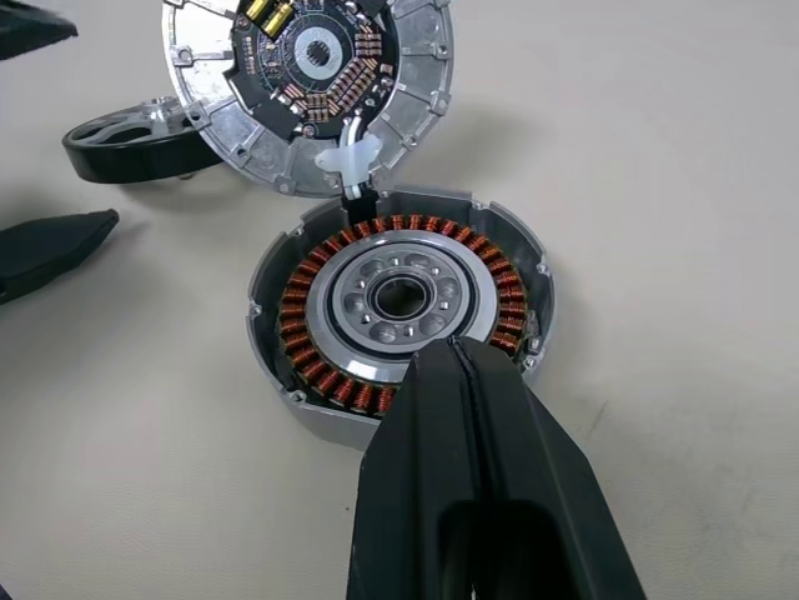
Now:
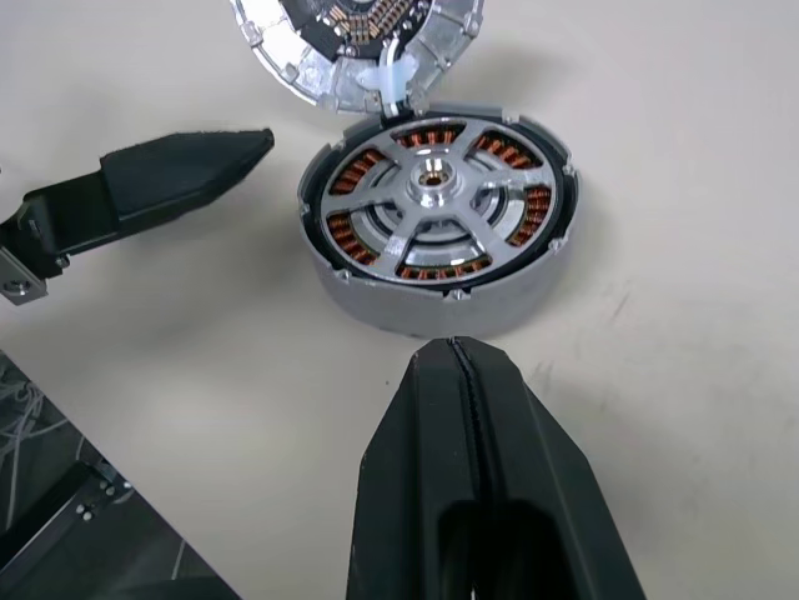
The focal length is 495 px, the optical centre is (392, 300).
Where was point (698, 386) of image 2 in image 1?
[685, 516]
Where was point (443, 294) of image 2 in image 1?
hidden
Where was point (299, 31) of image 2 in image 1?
[251, 111]
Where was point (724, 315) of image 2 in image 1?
[709, 429]
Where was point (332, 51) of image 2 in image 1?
[288, 131]
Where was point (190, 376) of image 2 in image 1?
[127, 498]
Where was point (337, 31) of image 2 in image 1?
[293, 109]
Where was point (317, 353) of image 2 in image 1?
[272, 468]
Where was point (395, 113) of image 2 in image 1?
[357, 195]
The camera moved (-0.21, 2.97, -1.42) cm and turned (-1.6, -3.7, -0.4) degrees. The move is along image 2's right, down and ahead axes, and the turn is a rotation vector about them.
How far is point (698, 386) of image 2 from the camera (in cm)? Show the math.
Match in image 1: (685, 516)
Lens distortion: small
Without the rotation = (685, 516) rotated by (1.6, 3.7, 0.4) degrees = (724, 510)
Shift in y = 510 − 386 = 124 px
Pixels from centre = 510 − 300 = 210 px
Depth = (focal length × move down − pixels from centre × move ahead) ÷ shift = (495 × 2.97 − 210 × (-1.42)) ÷ 124 = (1470.15 − (-298.2)) ÷ 124 = 1768.35 ÷ 124 = 14.3 cm
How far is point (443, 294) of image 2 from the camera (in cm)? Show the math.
Match in image 1: hidden, so can't triangulate
Estimated depth ≈ 14.3 cm
